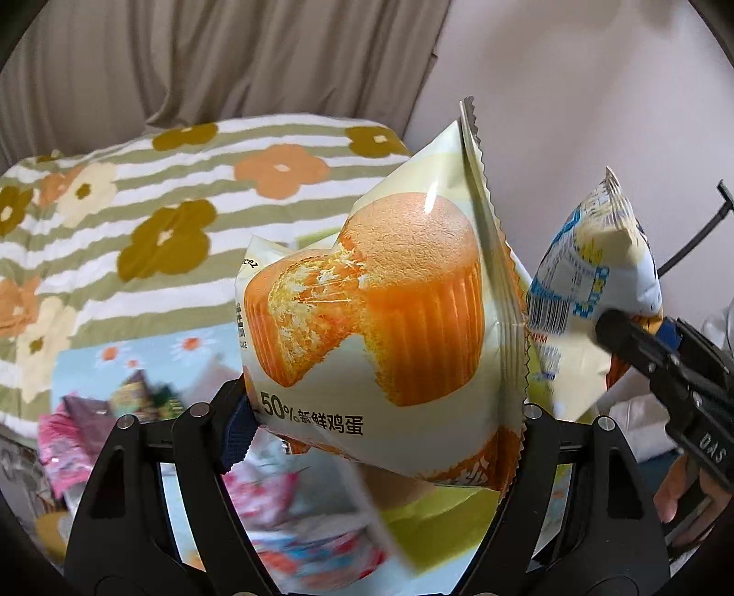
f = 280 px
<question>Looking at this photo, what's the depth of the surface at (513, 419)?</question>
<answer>Close to 60 mm.</answer>
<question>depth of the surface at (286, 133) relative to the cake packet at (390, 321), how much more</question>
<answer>Just about 852 mm.</answer>
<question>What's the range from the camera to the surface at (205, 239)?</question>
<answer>607 mm or so.</answer>
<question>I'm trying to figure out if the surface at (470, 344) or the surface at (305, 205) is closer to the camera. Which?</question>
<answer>The surface at (470, 344) sits closer.</answer>
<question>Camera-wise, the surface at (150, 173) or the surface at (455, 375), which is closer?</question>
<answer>Going with the surface at (455, 375).</answer>
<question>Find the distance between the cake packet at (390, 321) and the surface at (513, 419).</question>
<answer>About 43 mm apart.</answer>
